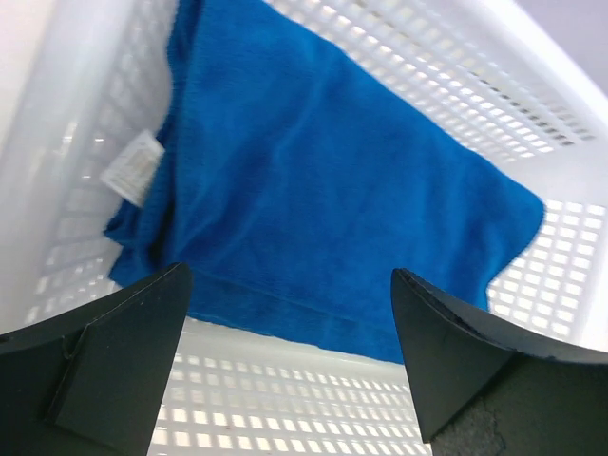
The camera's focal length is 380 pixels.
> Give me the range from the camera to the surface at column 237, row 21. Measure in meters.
about 0.164m
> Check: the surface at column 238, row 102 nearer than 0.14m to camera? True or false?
false
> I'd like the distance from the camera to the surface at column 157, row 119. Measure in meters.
about 0.173m
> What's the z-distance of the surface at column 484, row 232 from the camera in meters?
about 0.283m
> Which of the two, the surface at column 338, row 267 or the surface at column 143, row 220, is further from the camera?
the surface at column 338, row 267
